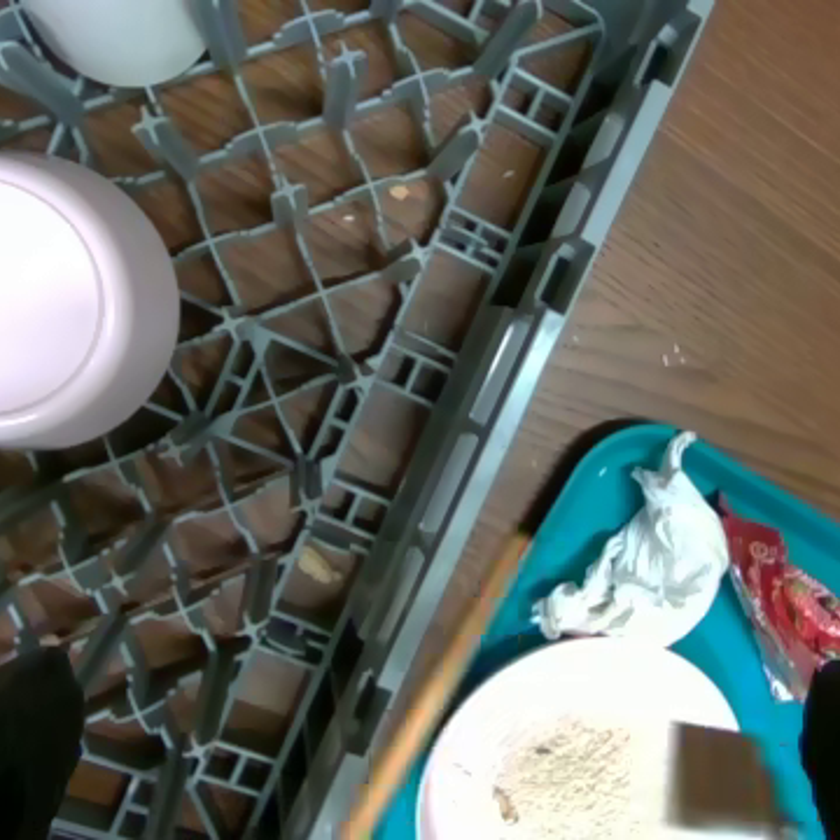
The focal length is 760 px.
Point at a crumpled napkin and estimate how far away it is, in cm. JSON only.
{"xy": [642, 572], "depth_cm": 39.6}
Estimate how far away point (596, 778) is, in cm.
41.6
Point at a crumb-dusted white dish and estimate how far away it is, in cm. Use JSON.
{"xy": [572, 747], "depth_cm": 41.5}
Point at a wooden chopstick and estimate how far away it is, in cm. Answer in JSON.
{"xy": [439, 680], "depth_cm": 40.3}
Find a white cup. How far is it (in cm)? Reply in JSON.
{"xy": [3, 299], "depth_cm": 25.9}
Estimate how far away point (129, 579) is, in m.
0.358
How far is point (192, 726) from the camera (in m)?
0.366
